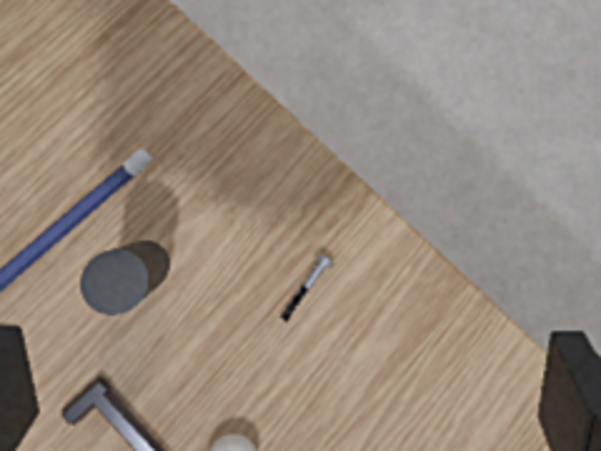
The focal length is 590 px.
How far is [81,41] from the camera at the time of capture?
280 mm

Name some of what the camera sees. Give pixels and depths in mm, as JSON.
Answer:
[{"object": "pencil", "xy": [43, 241], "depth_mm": 275}, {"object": "cylinder", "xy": [123, 276], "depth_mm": 224}, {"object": "bolt", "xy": [306, 284], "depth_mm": 285}, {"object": "hex key", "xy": [116, 419], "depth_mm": 279}]

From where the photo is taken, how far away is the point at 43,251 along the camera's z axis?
0.277 meters

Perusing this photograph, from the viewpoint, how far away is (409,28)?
113.8 cm

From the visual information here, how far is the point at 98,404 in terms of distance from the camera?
27.9cm

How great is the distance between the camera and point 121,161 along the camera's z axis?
283 mm

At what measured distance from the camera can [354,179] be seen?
0.293m

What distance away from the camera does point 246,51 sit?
43.84 inches

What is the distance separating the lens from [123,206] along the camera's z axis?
11.19 inches
